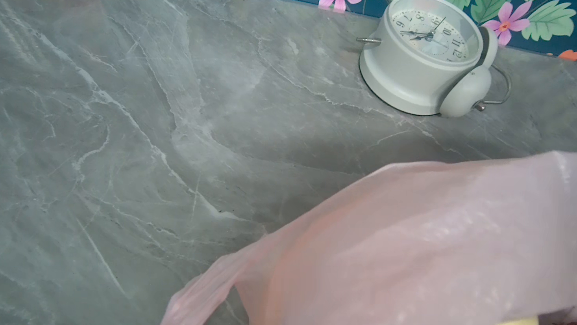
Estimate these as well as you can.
**Question:** Does the alarm clock measure wider than 79 mm across?
Options: No | Yes
**Answer:** Yes

**Question:** The alarm clock is how far from the camera?
Options: 507 mm | 241 mm
**Answer:** 241 mm

